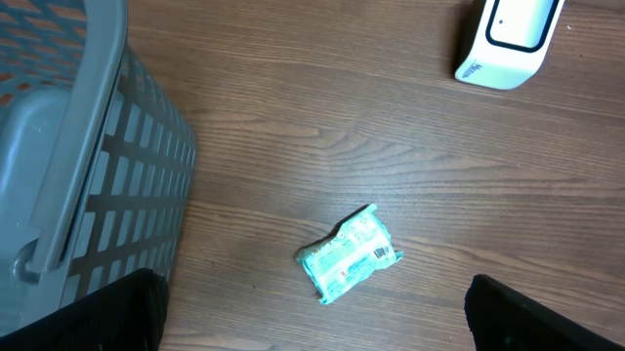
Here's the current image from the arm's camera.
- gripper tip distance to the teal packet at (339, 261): 30 cm
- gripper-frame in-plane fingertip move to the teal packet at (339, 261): 3 cm to the right; 19 cm down
